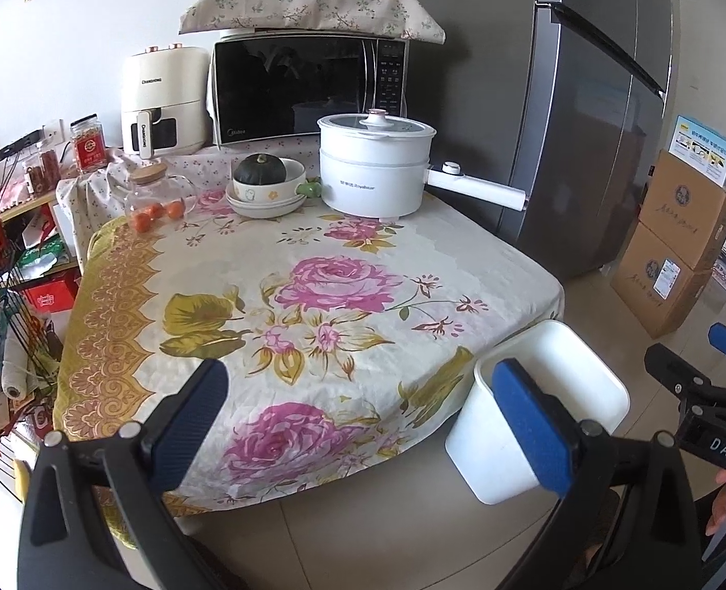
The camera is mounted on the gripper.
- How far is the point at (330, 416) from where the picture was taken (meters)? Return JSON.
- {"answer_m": 0.31}
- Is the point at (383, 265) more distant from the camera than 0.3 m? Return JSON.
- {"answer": true}
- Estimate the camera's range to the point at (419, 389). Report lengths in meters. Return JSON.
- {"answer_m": 0.34}
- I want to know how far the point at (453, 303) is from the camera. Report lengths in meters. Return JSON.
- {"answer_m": 0.42}
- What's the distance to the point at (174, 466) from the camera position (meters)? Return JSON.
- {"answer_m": 0.07}
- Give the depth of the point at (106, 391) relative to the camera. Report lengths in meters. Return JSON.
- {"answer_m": 0.26}
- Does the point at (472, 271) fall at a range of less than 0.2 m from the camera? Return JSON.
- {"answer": false}
